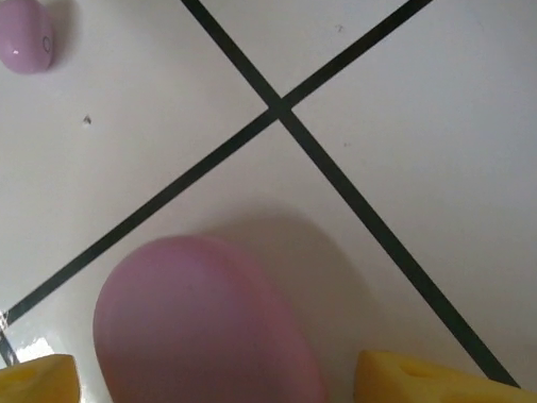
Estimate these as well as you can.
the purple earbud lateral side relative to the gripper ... left
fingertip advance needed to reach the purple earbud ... 0.062 meters
